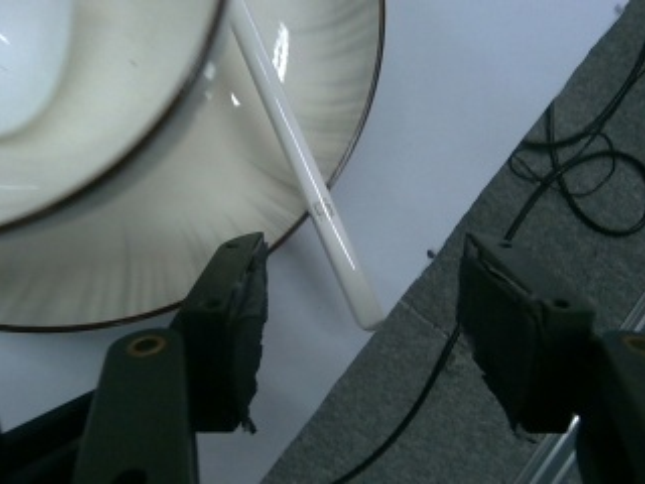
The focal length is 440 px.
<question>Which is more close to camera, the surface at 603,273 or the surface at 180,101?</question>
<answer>the surface at 180,101</answer>
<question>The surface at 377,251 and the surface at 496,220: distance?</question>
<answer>It's about 31.6 inches.</answer>
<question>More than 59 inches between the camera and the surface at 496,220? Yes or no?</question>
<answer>No</answer>
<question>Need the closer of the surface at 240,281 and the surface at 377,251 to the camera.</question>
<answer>The surface at 240,281 is closest.</answer>
